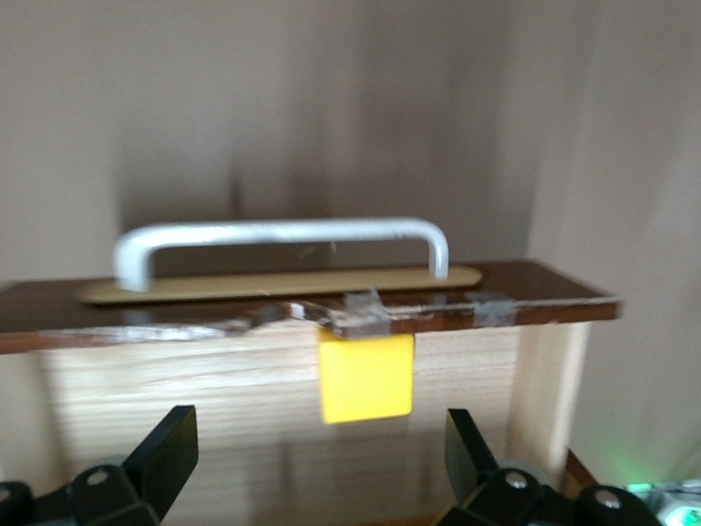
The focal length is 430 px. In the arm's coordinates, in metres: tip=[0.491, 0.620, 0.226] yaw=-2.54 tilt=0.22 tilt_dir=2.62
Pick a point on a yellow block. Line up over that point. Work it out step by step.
Yellow block: pixel (366, 375)
Where the gripper would land: (319, 336)
Offset right in the picture ≈ 0.025 m
Offset up in the picture ≈ -0.026 m
Picture right, in the arm's axes = (cos(yaw), sin(yaw)) = (cos(-2.54), sin(-2.54)) = (-0.824, -0.566)
Picture up, in the arm's axes = (-sin(yaw), cos(yaw)) = (0.566, -0.824)
Move = offset right · picture right + offset up · picture up = 0.025 · (-0.824, -0.566) + (-0.026) · (0.566, -0.824) = (-0.035, 0.007) m
Target = tip + move = (0.491, 0.620) + (-0.035, 0.007) = (0.456, 0.627) m
Distance to move = √((-0.035)² + 0.007²) = 0.036 m
Lined up before the move (within 0.02 m)? 0.036 ≥ 0.02, so no
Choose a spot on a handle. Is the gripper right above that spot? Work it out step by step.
Handle: pixel (135, 247)
Where the gripper would land: (319, 336)
Offset right in the picture ≈ -0.095 m
Offset up in the picture ≈ 0.047 m
Picture right, in the arm's axes = (cos(yaw), sin(yaw)) = (cos(-2.54), sin(-2.54)) = (-0.824, -0.566)
Picture up, in the arm's axes = (-sin(yaw), cos(yaw)) = (0.566, -0.824)
Move = offset right · picture right + offset up · picture up = -0.095 · (-0.824, -0.566) + 0.047 · (0.566, -0.824) = (0.105, 0.015) m
Target = tip + move = (0.491, 0.620) + (0.105, 0.015) = (0.596, 0.635) m
Distance to move = √(0.105² + 0.015²) = 0.106 m
Lined up (within 0.02 m)? 0.106 ≥ 0.02, so no
